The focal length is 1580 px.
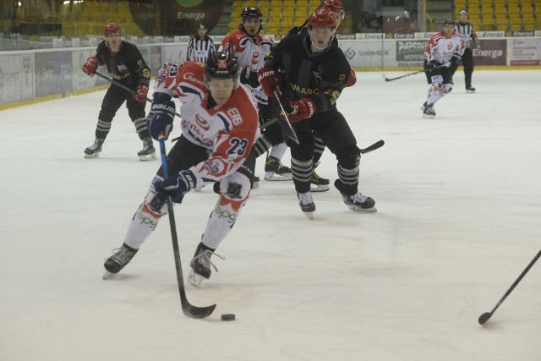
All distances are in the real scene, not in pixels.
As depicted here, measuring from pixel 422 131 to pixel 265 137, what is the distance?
20.3 ft

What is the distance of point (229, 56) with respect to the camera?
5.46 metres

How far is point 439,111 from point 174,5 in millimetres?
16352

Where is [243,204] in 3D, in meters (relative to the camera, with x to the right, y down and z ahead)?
(-0.10, 0.09, 5.73)

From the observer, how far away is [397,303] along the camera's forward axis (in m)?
5.35

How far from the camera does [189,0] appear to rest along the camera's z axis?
34508 millimetres

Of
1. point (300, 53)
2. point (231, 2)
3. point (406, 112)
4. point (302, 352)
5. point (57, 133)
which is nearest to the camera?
point (302, 352)

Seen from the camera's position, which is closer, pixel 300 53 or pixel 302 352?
pixel 302 352

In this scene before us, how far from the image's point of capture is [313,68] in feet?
25.5

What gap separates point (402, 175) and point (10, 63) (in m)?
9.53

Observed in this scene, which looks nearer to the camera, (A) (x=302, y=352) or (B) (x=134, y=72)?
(A) (x=302, y=352)

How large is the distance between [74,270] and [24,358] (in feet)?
5.96

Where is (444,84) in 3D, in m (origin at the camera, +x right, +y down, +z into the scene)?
(1.93, -1.07, 17.50)

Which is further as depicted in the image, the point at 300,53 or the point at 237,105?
the point at 300,53

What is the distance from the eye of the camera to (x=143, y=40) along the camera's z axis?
30.3 m

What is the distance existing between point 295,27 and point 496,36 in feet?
76.5

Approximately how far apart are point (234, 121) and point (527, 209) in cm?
337

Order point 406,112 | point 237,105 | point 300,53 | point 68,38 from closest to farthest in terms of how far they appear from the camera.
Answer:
point 237,105 → point 300,53 → point 406,112 → point 68,38

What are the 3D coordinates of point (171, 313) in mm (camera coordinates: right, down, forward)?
(-324, 432, 5131)

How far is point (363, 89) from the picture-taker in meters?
24.4

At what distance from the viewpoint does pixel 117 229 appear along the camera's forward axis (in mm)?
7605

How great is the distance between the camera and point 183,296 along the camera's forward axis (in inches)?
202

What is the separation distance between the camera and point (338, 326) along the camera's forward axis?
16.0 ft
